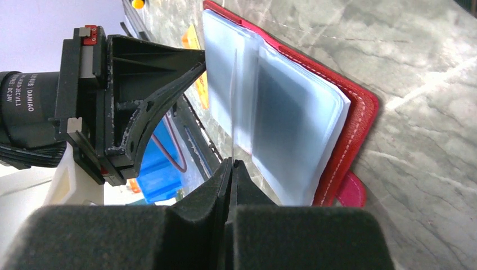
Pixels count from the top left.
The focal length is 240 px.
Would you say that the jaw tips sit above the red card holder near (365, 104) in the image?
no
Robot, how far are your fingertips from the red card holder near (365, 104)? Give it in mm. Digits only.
82
